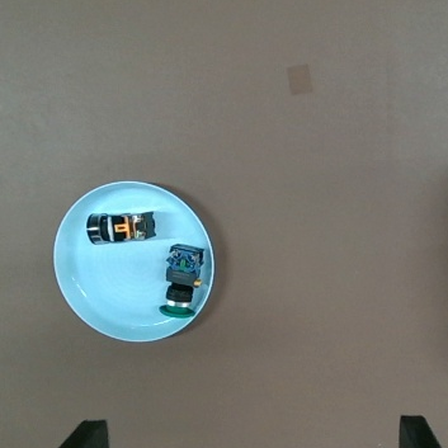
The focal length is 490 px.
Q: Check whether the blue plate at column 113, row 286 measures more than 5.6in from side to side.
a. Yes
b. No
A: a
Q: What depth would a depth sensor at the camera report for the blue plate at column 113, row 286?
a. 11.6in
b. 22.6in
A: b
